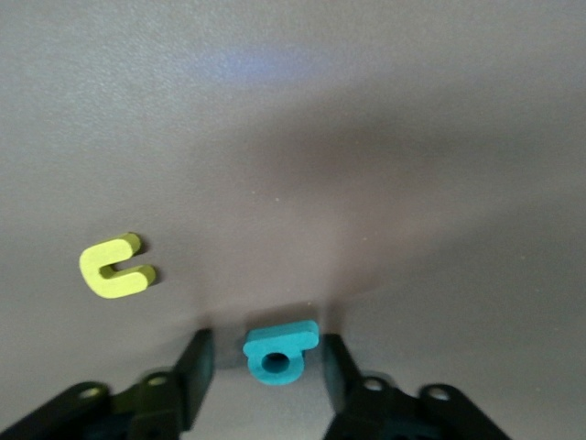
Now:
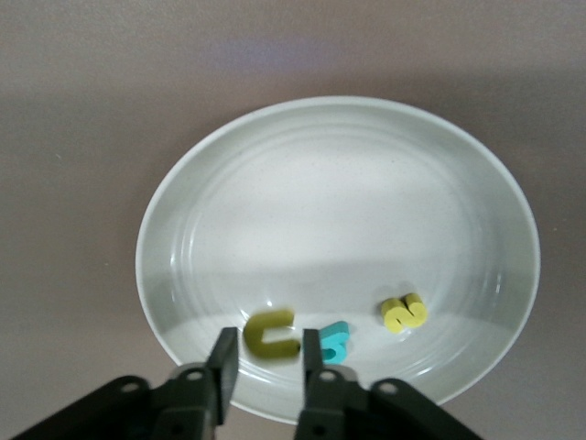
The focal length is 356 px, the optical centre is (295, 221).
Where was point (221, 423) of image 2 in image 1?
on the gripper
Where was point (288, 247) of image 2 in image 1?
out of view
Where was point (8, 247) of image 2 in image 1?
out of view
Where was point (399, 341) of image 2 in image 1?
out of view
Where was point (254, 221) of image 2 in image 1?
out of view
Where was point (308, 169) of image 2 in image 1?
out of view
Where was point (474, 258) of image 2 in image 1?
out of view
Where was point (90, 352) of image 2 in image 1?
out of view
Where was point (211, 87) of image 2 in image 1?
out of view
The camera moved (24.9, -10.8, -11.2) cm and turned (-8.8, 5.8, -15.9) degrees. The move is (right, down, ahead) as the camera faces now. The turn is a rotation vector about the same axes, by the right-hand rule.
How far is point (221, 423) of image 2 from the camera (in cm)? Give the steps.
Same point in image 1: it moves with the camera, so can't triangulate
Depth by eye: about 12.9 cm
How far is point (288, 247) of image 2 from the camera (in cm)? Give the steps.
Same point in image 1: out of view, so can't triangulate
Depth by eye: about 19.1 cm
